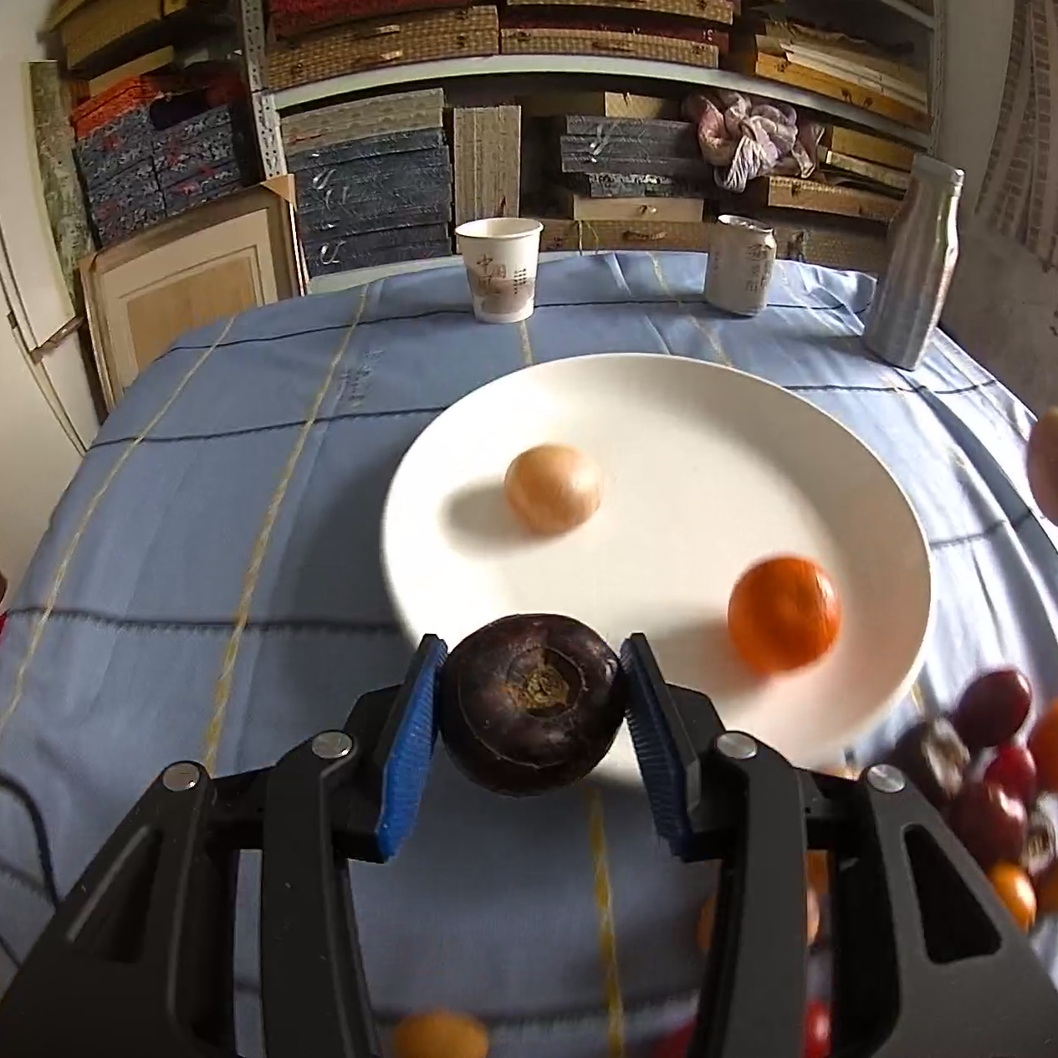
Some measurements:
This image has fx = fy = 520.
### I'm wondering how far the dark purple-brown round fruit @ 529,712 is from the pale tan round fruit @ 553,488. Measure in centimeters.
13.6 centimeters

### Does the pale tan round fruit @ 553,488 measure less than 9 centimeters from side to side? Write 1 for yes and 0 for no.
1

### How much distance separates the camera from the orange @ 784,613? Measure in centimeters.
16.3 centimeters

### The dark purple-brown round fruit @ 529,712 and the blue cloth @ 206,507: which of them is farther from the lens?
The blue cloth

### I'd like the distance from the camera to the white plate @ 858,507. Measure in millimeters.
232 millimeters

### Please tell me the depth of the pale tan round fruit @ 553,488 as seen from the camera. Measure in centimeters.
22.5 centimeters

